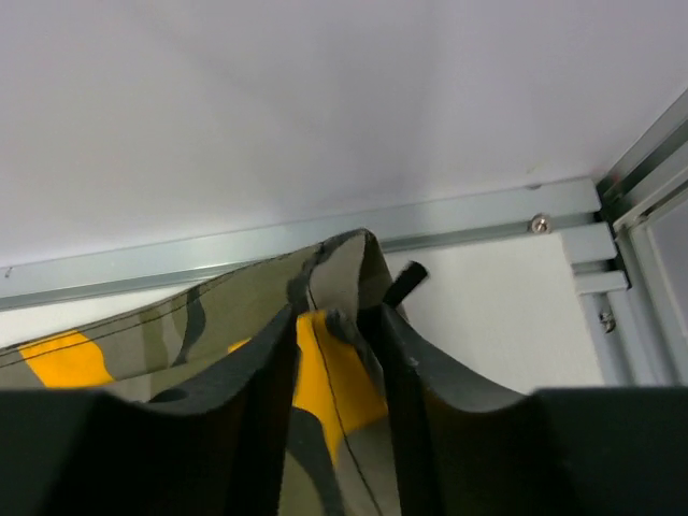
[request] What is the direct line distance between the spot at pixel column 132, row 266 and the spot at pixel column 40, row 173?
(A) 1.9 inches (B) 3.7 inches
[reply] (B)
[request] Can you measure the spot at pixel column 413, row 153 to the spot at pixel column 611, row 354?
(A) 12.2 inches (B) 8.6 inches (C) 6.0 inches
[reply] (C)
[request] Please tell me whether the spot at pixel column 132, row 266 or the spot at pixel column 611, row 354 is farther from the camera.
(A) the spot at pixel column 132, row 266 (B) the spot at pixel column 611, row 354
[reply] (A)
[request] Which is closer to the camera if you compare the spot at pixel column 430, row 68 and the spot at pixel column 40, row 173?
(A) the spot at pixel column 40, row 173 (B) the spot at pixel column 430, row 68
[reply] (B)
[request] Along the viewing direction, how far away is the spot at pixel column 306, row 25?
(A) 5.2 inches (B) 2.9 inches (C) 1.0 inches (D) 1.7 inches
[reply] (A)
[request] Report the depth value at the spot at pixel column 413, row 153.
(A) 17.3 inches (B) 36.3 inches (C) 8.2 inches (D) 76.4 inches
[reply] (C)
